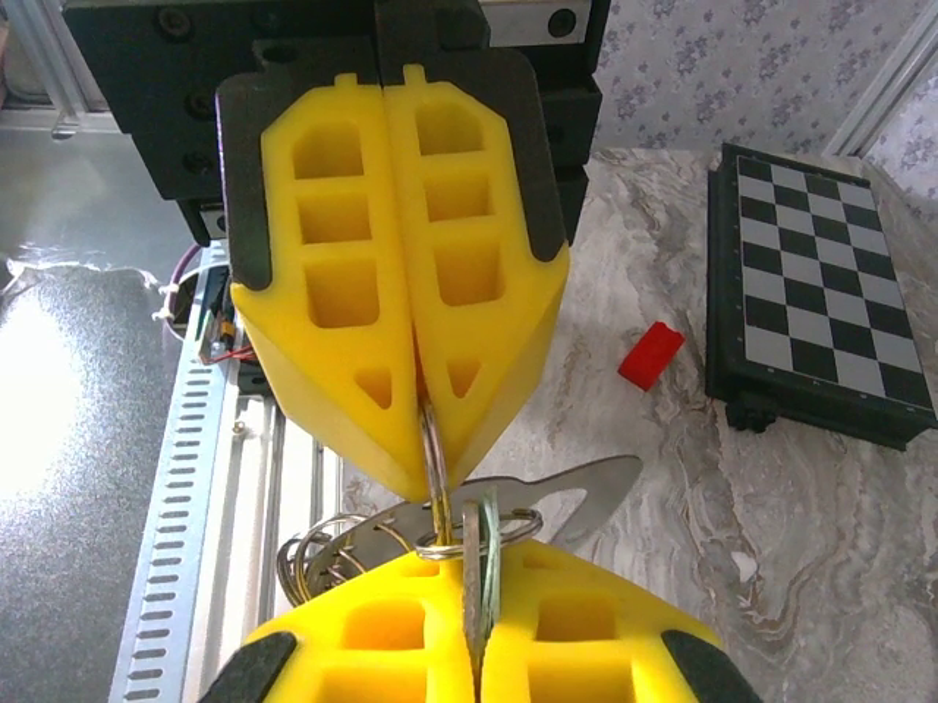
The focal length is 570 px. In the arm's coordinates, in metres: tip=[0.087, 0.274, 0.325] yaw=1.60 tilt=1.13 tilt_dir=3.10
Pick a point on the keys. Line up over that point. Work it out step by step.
Keys: pixel (478, 586)
Spot straight below the gripper: below the picture
Offset right in the picture ≈ -0.002 m
Offset up in the picture ≈ -0.009 m, ignoring height (the point only appears above the landing spot because of the viewpoint)
Picture right, in the arm's axes = (cos(yaw), sin(yaw)) = (cos(1.60), sin(1.60)) = (-0.029, 1.000)
Picture up, in the arm's axes = (-sin(yaw), cos(yaw)) = (-1.000, -0.029)
Move = offset right × picture right + offset up × picture up = -0.002 × (-0.029, 1.000) + (-0.009) × (-1.000, -0.029) = (0.009, -0.002) m
Target = tip + move = (0.087, 0.274) + (0.009, -0.002) = (0.096, 0.272) m
Length of the move = √(0.009² + (-0.002)²) = 0.009 m
Lined up already (within 0.02 m)? 0.009 < 0.02, so yes
